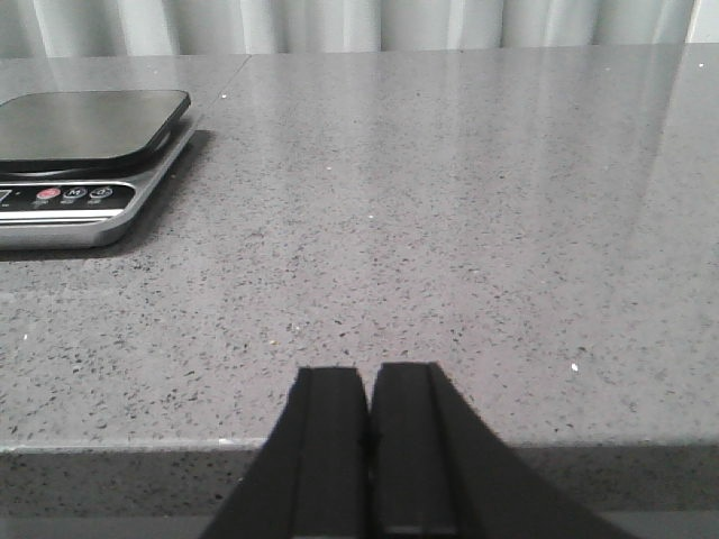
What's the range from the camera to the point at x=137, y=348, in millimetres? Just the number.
234

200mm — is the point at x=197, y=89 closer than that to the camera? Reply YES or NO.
NO.

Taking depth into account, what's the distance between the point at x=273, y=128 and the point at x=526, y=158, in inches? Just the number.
8.4

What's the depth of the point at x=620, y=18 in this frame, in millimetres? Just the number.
730

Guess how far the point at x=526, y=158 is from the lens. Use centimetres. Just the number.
40.6

